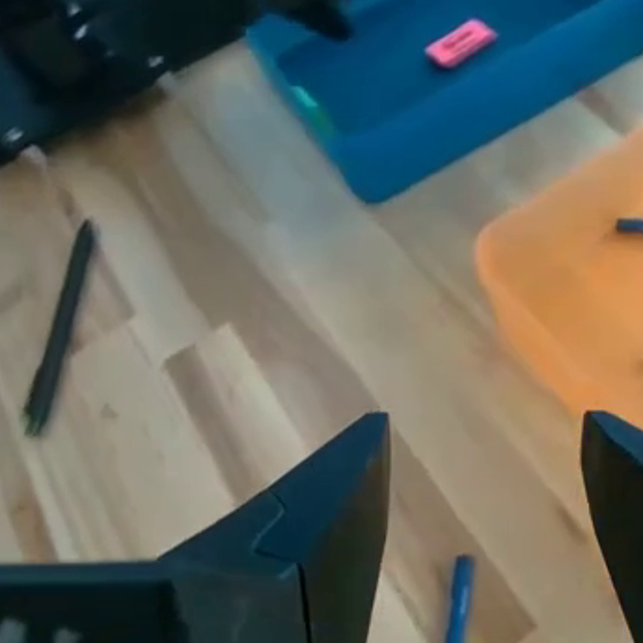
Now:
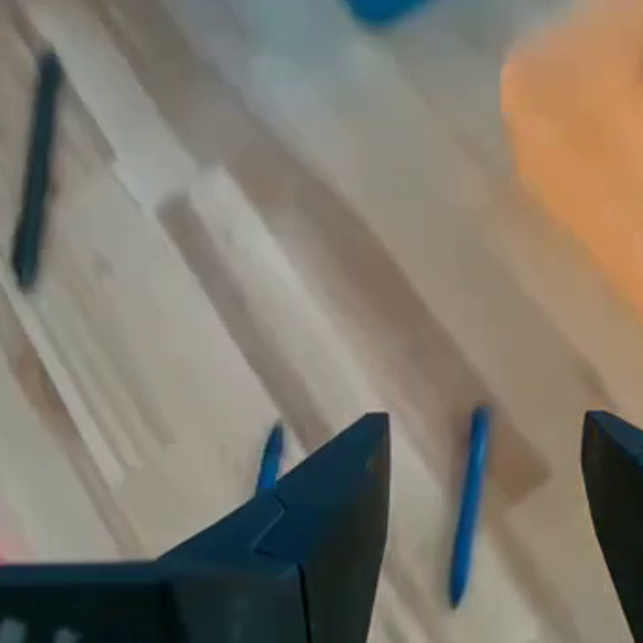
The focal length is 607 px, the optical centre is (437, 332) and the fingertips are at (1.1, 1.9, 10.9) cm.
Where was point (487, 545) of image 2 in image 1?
out of view
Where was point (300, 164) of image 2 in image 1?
[301, 323]
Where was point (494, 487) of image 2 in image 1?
[477, 641]
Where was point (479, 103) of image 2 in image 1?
[462, 270]
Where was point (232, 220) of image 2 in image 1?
[235, 374]
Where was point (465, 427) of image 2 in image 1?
[448, 578]
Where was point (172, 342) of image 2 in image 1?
[166, 487]
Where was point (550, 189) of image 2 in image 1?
[527, 345]
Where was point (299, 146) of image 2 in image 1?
[300, 306]
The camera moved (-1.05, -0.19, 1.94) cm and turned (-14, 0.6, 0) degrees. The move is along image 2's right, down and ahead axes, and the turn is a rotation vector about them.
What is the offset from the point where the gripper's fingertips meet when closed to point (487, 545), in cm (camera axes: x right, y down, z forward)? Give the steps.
In image 1: out of view, so can't triangulate
Depth ≈ 26.9 cm
Right of the camera = (x − centre x) × depth / focal length = (487 − 437) × 26.9 / 607 = 2.2 cm
Down from the camera = (y − centre y) × depth / focal length = (545 − 332) × 26.9 / 607 = 9.4 cm
From the fingertips = (right, down, depth) − fingertips = (2.2, 9.4, 26.9) − (1.1, 1.9, 10.9) = (1.1, 7.5, 16.0) cm
Between the fingers? no
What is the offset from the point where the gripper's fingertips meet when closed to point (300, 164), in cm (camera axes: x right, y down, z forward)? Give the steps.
In image 1: (301, 323)
Lens distortion: small, but the point shifts too little to triangulate reliably
Depth ≈ 32.1 cm
Right of the camera = (x − centre x) × depth / focal length = (300 − 437) × 32.1 / 607 = -7.2 cm
Down from the camera = (y − centre y) × depth / focal length = (164 − 332) × 32.1 / 607 = -8.9 cm
From the fingertips = (right, down, depth) − fingertips = (-7.2, -8.9, 32.1) − (1.1, 1.9, 10.9) = (-8.3, -10.8, 21.2) cm
Between the fingers? no
